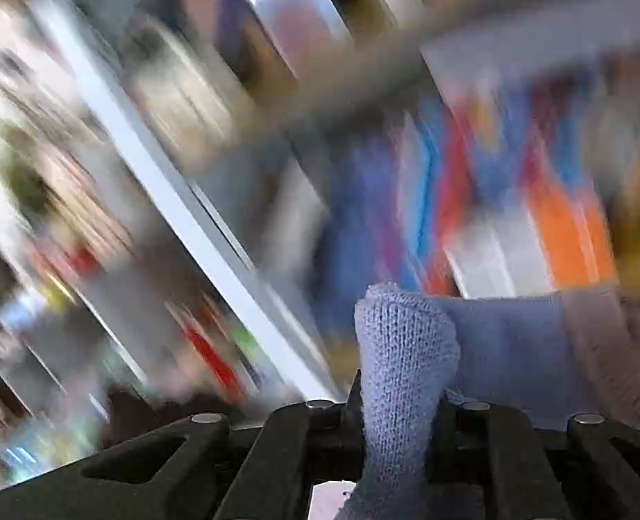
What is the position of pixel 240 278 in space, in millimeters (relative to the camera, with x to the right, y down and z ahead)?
(-86, 20, 554)

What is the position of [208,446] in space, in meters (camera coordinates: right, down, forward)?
(-0.019, 0.030, 0.080)

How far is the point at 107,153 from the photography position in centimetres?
58.2

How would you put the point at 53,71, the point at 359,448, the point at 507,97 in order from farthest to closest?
1. the point at 53,71
2. the point at 507,97
3. the point at 359,448

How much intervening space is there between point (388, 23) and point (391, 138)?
5.58 inches

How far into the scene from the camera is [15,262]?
144.0 cm

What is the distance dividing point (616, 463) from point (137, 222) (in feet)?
2.001

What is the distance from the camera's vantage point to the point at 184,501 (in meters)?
0.067

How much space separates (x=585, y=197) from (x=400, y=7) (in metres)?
0.224

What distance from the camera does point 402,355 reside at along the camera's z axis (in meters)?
0.095

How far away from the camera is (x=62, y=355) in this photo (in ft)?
3.778

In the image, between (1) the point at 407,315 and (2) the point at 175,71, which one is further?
(2) the point at 175,71

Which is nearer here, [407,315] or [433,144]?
[407,315]

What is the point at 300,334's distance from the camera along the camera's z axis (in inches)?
23.74

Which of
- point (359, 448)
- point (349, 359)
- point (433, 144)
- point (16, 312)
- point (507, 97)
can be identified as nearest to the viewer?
point (359, 448)

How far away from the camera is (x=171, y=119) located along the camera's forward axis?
1.655 feet

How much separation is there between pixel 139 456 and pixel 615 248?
17.52 inches

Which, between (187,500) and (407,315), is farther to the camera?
(407,315)

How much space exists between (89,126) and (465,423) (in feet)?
2.146

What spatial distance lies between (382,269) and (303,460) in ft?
1.616

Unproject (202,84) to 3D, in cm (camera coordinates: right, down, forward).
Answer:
(-11.7, -16.8, 47.4)

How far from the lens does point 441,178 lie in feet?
1.583

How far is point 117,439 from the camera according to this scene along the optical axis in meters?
0.650
